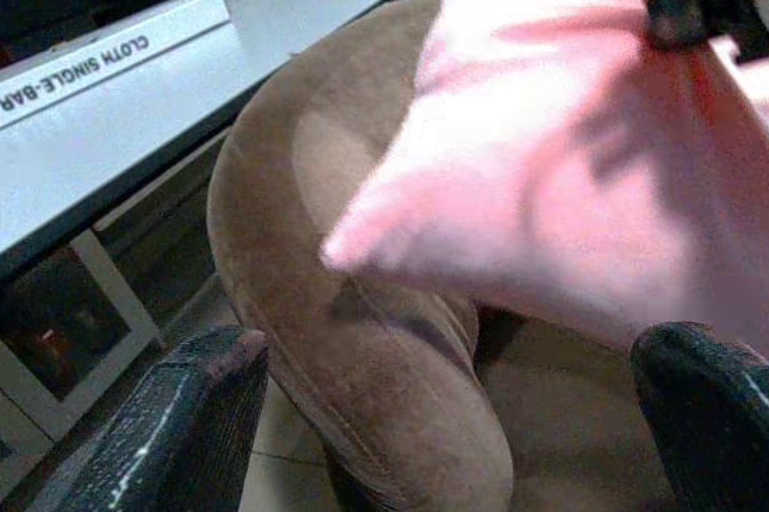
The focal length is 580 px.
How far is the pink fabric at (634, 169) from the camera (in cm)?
33.2
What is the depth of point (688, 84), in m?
0.32
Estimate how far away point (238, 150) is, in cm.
57.3
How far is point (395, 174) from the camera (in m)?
0.37
